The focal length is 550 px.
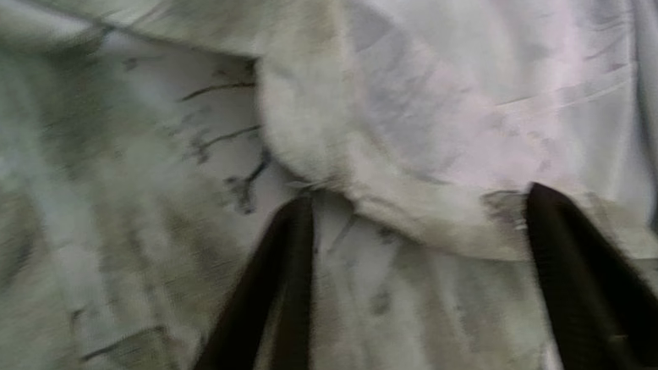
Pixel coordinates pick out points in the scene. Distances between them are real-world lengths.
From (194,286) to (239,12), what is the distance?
72mm

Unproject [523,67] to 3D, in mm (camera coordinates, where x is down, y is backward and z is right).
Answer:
(-46, -212, 77)

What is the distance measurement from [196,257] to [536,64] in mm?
151

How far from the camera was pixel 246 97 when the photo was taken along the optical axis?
159 millimetres

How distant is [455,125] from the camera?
0.185 metres

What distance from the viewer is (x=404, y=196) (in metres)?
0.167

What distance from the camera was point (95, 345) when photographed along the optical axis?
5.37 inches

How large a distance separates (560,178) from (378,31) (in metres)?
0.086

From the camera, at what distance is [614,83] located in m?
0.229

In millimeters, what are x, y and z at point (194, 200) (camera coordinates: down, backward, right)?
(4, -152, -36)

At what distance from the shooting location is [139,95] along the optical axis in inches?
5.92

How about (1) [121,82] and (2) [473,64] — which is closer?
(1) [121,82]

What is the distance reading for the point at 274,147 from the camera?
0.466ft

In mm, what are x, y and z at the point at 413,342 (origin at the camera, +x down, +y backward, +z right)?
(48, -162, 26)

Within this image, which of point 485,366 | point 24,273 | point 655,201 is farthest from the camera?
point 655,201

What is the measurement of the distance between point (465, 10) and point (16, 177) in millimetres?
157

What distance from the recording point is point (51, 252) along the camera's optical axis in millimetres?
141

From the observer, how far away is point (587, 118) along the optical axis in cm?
21.9

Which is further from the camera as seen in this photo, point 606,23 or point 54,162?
point 606,23

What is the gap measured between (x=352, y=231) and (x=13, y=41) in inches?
3.81

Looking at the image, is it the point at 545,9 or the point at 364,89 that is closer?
the point at 364,89

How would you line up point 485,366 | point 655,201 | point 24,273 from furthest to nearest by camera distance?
1. point 655,201
2. point 485,366
3. point 24,273
